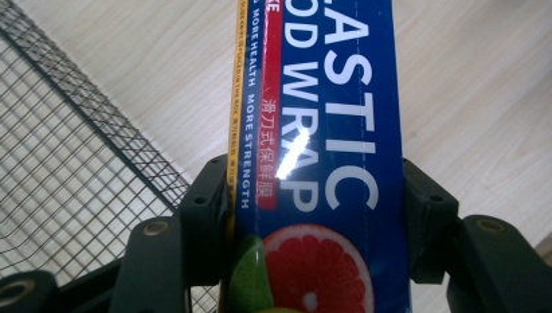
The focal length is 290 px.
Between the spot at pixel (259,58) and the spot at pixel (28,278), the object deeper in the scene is the spot at pixel (259,58).
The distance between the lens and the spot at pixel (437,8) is 26.1 centimeters.
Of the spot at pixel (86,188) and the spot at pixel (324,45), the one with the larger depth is the spot at pixel (86,188).
